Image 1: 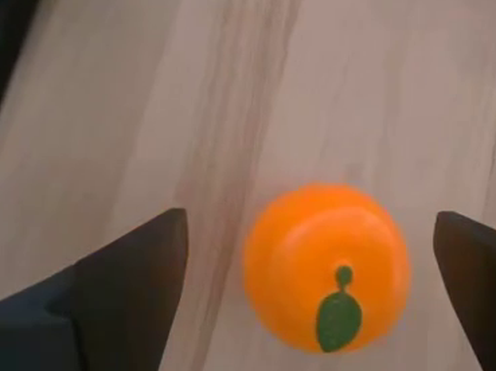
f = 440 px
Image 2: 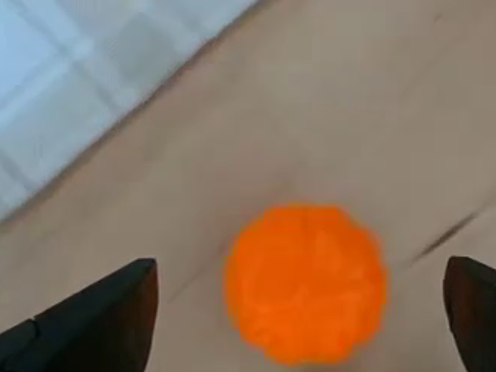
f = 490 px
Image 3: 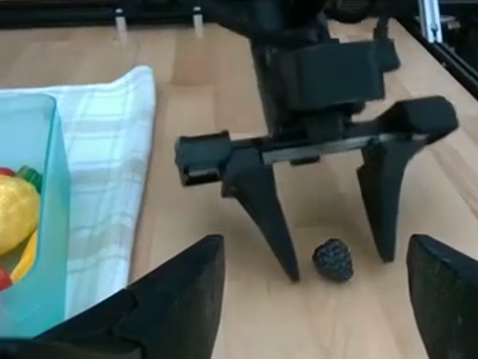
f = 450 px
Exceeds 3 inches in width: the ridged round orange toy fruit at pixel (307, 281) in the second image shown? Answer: No
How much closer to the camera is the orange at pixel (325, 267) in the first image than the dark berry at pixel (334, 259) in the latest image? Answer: 6.3 inches
